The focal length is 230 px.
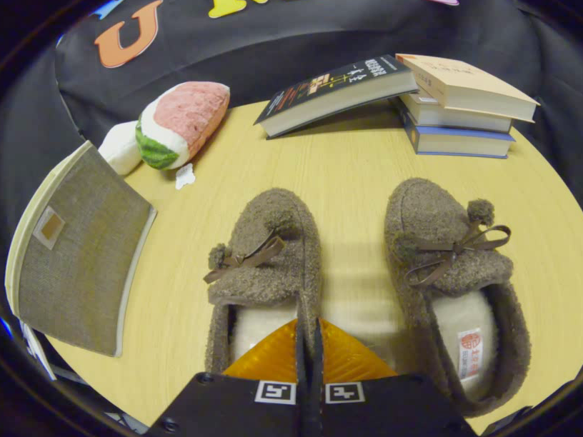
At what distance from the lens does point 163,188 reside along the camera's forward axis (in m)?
0.376

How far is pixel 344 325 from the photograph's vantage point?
6.31 inches

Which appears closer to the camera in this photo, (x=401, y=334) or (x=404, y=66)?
(x=401, y=334)

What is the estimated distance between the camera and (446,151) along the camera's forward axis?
262 millimetres

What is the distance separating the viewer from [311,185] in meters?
0.283

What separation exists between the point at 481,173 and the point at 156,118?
0.531 metres

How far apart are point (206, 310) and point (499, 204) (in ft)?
1.176

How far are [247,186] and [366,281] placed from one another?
0.213m

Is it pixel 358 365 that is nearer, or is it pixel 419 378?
pixel 419 378

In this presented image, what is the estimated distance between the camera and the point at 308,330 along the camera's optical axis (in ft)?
0.389

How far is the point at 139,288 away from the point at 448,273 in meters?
0.329

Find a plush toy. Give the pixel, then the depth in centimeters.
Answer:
(180, 127), 33.4 centimeters

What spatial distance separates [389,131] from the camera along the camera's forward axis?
1.071 feet

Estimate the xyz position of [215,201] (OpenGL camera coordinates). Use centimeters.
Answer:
(-10.7, 2.7, -30.9)

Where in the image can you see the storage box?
(81,258)

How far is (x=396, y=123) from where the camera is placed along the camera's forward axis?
1.098 feet

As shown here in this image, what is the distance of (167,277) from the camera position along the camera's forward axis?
9.43 inches

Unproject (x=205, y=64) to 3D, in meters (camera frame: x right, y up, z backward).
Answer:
(-0.283, 0.531, -0.504)

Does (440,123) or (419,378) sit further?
(440,123)
